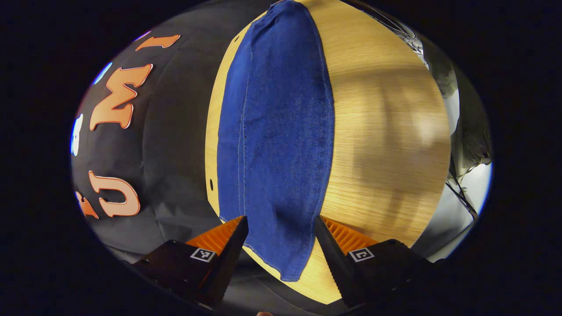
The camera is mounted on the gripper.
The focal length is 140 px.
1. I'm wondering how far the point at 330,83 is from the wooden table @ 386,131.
The distance is about 0.08 meters.
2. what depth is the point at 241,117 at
Looks like 0.30 meters.
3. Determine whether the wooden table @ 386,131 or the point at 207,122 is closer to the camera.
Going with the wooden table @ 386,131.
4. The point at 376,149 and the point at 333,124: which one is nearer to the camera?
The point at 376,149 is closest.
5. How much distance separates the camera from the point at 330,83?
Depth: 0.13 meters.
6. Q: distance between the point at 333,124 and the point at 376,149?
Around 0.05 meters, point to point.
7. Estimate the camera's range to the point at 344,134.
Looks like 0.12 meters.
